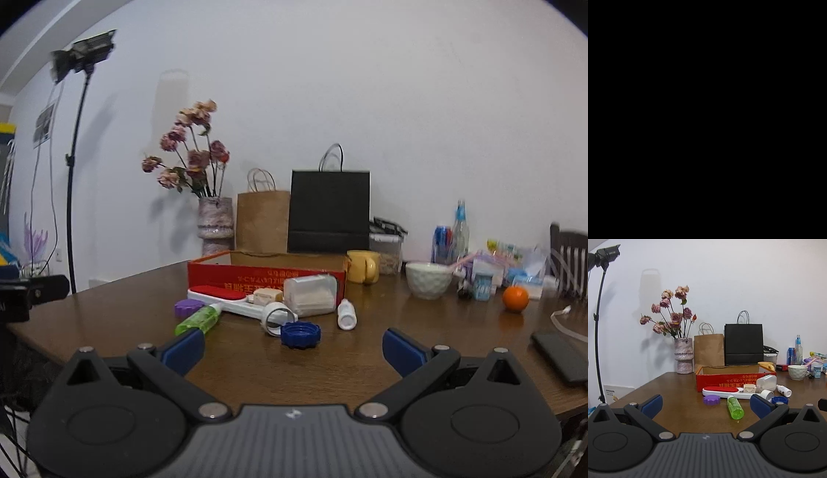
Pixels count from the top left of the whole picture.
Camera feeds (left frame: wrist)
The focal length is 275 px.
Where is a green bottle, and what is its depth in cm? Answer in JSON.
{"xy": [199, 319], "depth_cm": 35.7}
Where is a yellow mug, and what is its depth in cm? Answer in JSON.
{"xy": [363, 265], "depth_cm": 71.0}
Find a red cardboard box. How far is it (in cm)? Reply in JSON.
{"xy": [264, 274], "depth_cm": 52.2}
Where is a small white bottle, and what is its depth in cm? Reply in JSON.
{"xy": [346, 314], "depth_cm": 40.4}
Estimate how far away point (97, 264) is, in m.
1.23
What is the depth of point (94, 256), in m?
1.23
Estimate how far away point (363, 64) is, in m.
0.83
